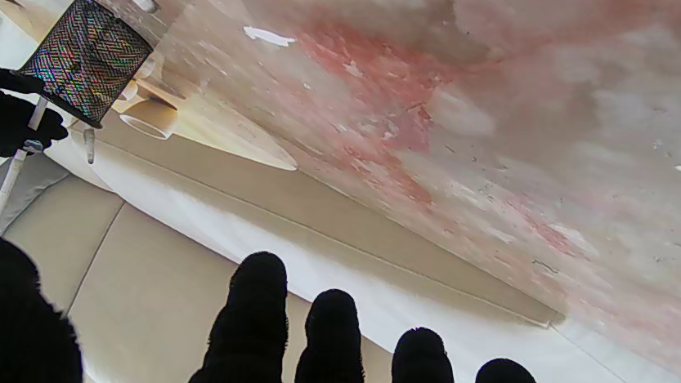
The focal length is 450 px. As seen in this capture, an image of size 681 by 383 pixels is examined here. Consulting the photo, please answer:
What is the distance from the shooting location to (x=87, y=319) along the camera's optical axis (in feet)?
1.962

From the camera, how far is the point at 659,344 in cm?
36.7

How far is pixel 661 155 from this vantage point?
144 mm

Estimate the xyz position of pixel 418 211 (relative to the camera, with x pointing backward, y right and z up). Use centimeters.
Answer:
(-43.0, 7.3, -2.0)

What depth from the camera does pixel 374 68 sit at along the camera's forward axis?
19.9 cm

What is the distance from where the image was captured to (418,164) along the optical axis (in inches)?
11.51

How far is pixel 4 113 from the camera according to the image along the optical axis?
406mm

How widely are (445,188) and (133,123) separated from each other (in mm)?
639

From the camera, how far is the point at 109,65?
432 mm

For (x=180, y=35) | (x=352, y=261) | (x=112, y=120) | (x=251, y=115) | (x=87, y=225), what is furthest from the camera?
(x=112, y=120)

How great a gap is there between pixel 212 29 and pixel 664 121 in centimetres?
24.1

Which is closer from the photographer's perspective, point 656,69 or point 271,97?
point 656,69

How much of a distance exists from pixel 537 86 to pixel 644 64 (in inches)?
1.34

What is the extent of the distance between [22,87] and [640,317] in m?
0.554

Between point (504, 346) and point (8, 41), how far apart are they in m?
0.999

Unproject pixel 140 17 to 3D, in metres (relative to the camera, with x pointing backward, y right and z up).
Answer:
(-0.350, -0.162, 0.140)

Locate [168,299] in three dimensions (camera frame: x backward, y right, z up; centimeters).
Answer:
(-58.8, -23.4, -14.6)

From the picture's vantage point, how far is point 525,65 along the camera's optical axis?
0.462 feet

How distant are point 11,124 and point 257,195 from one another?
11.91 inches

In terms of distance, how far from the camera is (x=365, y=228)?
0.568 m

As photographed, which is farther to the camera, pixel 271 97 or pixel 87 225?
pixel 87 225

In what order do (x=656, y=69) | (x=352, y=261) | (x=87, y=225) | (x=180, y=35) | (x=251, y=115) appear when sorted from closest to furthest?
(x=656, y=69) < (x=180, y=35) < (x=251, y=115) < (x=352, y=261) < (x=87, y=225)

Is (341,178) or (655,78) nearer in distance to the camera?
(655,78)
